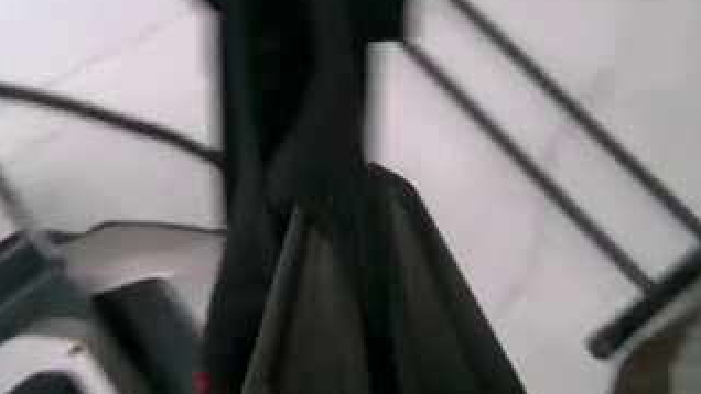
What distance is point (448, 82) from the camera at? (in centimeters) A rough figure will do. 124 cm
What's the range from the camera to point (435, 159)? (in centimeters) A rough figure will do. 118 cm
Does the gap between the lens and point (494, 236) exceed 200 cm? no
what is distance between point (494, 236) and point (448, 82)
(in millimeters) 282 mm
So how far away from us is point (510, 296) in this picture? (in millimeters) 1096 mm
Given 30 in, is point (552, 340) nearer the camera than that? no
